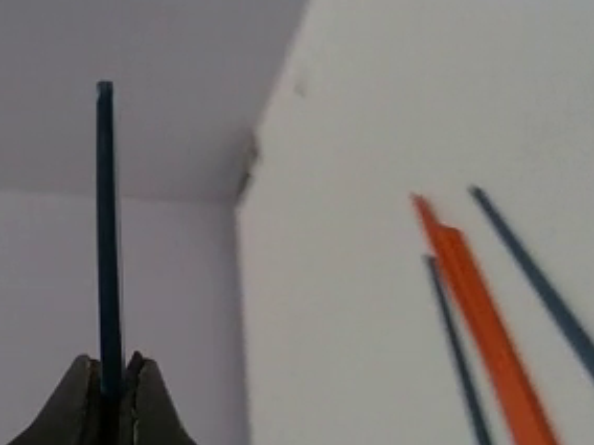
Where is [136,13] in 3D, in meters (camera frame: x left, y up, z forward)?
(0.146, 0.189, 0.745)

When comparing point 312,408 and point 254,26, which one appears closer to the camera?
point 312,408

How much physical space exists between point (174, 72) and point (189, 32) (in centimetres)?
5.7

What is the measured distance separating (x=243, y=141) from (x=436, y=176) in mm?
487

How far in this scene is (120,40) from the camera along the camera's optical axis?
2.535 feet

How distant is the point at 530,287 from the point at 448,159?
0.354ft

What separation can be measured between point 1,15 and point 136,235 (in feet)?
1.115

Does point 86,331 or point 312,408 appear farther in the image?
point 86,331

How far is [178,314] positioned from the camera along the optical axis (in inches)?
37.49

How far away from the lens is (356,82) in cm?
61.5

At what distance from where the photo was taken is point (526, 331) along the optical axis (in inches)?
14.85

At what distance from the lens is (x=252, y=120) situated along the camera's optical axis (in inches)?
35.56

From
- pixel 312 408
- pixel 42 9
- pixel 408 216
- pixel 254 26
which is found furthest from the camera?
pixel 254 26

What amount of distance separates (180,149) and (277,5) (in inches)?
9.60

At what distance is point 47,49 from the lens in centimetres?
77.2

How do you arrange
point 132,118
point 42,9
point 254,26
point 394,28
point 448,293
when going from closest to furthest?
point 448,293, point 394,28, point 42,9, point 254,26, point 132,118

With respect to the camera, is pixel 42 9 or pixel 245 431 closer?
pixel 42 9

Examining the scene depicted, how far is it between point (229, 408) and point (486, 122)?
22.60 inches

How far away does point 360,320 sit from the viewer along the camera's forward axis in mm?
571

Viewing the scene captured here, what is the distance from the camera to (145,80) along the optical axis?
32.64 inches

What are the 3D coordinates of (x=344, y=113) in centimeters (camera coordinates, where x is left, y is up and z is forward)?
(-3.3, 8.0, 63.5)

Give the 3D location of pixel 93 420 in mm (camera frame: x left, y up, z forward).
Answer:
(28, -27, 109)

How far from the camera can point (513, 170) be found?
399 millimetres
